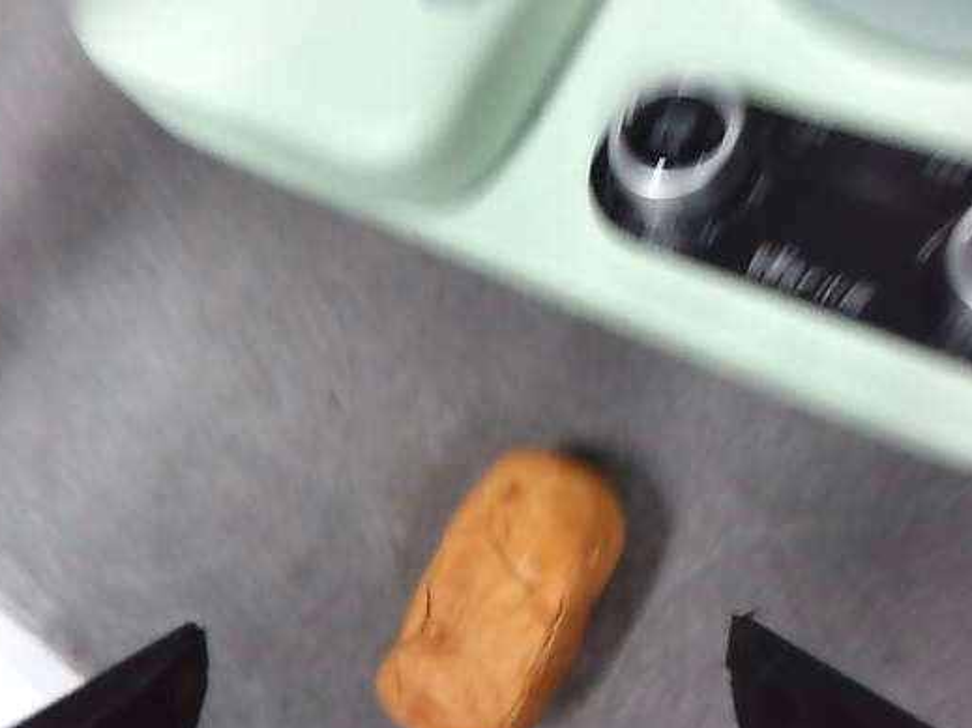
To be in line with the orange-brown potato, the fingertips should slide 0.6 centimetres to the right.
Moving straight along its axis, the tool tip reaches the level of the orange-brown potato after 9.0 centimetres.
